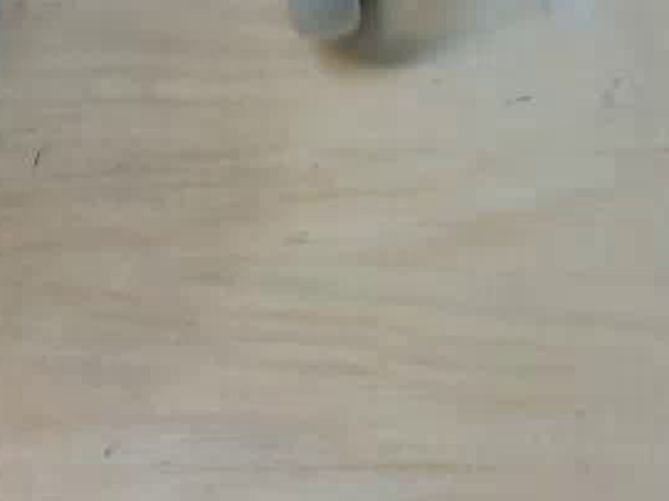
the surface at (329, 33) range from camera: 0.339m.
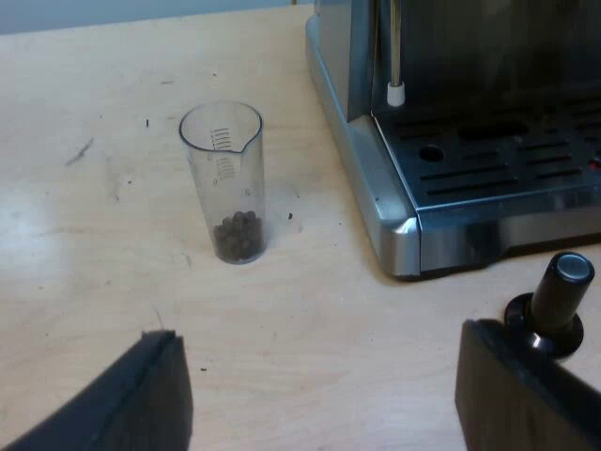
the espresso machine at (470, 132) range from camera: 0.438m.
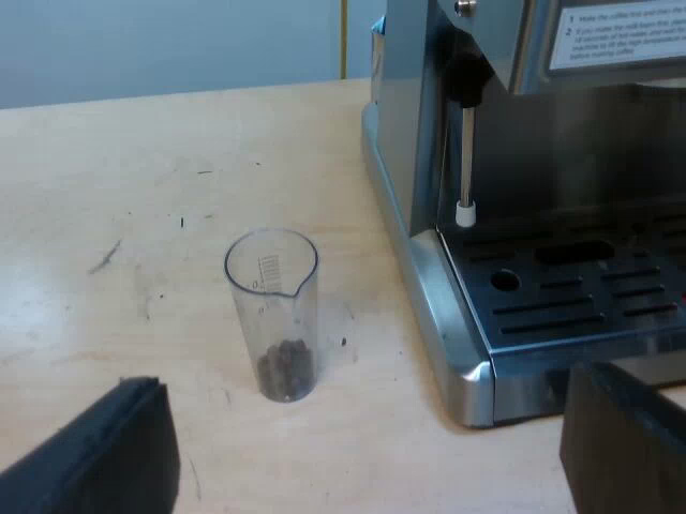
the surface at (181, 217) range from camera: 0.551m.
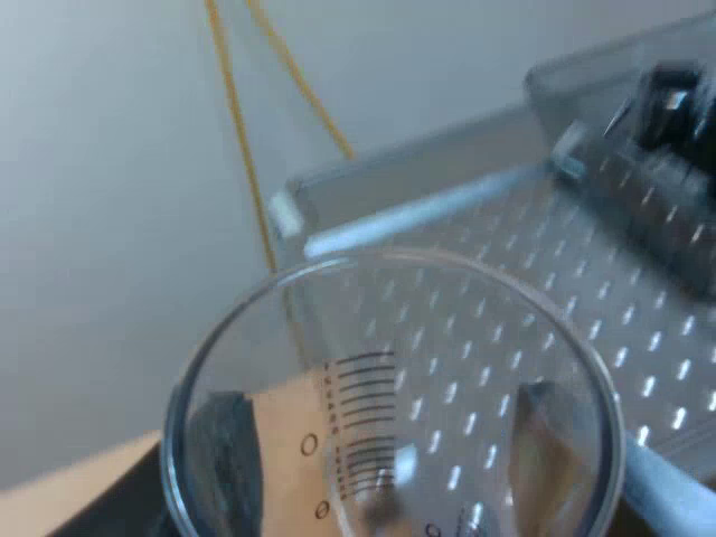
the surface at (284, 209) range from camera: 0.405m.
